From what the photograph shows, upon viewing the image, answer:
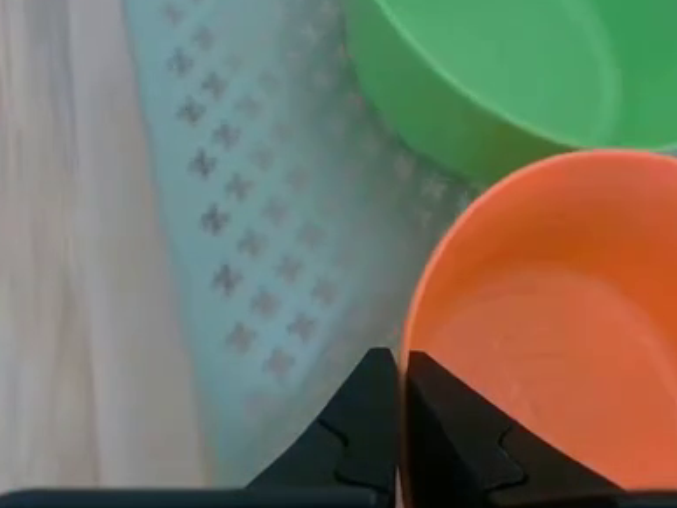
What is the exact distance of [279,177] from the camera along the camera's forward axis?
307mm

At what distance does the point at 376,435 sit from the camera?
7.0 cm

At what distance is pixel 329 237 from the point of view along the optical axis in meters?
0.302

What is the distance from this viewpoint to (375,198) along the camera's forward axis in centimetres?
31.5

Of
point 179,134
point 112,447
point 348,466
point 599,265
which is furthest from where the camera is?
point 179,134

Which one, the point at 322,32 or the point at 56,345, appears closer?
the point at 56,345

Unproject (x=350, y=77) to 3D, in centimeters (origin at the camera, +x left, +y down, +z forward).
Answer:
(-0.7, -10.3, 33.7)

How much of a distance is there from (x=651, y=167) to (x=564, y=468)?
9.9 centimetres

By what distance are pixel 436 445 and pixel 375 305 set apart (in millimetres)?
221

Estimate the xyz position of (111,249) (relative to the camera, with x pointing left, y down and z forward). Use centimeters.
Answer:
(11.0, -0.2, 27.5)

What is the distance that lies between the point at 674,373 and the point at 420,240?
17.5cm

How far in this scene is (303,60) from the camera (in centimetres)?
33.3

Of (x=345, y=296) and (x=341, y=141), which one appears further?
(x=341, y=141)

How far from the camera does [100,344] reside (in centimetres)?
26.1

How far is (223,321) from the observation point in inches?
10.89

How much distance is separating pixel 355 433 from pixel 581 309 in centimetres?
10.5

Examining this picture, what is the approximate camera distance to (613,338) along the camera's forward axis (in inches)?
5.96

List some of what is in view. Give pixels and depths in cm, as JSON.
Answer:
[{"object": "orange bowl", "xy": [656, 359], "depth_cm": 15.1}]
